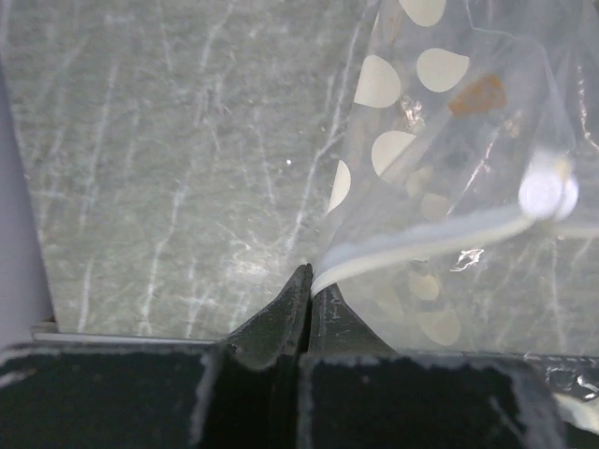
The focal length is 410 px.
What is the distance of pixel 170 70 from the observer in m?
0.424

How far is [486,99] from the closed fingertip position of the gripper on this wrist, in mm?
288

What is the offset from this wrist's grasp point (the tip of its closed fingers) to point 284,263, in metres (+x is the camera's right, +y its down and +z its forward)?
(-0.022, 0.025, 0.303)

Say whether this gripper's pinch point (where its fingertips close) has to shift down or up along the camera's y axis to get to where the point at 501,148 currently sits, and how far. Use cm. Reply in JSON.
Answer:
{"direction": "up", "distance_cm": 8.8}

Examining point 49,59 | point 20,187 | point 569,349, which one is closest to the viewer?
point 569,349

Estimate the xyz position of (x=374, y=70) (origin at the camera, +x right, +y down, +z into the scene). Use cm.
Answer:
(7.1, -14.4, 37.2)

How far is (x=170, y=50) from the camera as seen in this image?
419mm

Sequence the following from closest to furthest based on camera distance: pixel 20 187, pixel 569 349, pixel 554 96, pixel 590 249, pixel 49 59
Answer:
pixel 554 96 < pixel 590 249 < pixel 569 349 < pixel 49 59 < pixel 20 187

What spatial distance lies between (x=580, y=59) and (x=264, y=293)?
1.283ft

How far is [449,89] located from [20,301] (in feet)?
1.789

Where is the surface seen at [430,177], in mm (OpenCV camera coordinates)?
(127, -46, 381)

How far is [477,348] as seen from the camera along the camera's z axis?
431 millimetres

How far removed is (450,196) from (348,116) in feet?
0.420

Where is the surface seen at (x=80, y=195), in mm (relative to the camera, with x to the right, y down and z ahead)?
(-248, -34, 481)

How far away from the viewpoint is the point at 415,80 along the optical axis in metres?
0.364

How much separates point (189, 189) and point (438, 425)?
445mm

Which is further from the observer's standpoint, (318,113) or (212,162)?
(212,162)

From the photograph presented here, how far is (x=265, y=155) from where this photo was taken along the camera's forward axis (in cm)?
42.6

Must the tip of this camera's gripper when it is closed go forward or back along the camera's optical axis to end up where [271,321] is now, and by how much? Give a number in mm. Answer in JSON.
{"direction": "back", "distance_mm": 55}

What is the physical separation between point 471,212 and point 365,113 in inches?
5.57

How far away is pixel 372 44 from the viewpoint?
37.2 centimetres

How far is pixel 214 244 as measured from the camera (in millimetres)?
463

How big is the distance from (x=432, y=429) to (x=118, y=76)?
0.484 meters

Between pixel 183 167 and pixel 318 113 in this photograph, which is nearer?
pixel 318 113

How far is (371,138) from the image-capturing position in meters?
0.388

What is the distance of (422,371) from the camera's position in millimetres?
32

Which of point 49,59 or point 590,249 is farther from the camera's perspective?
point 49,59
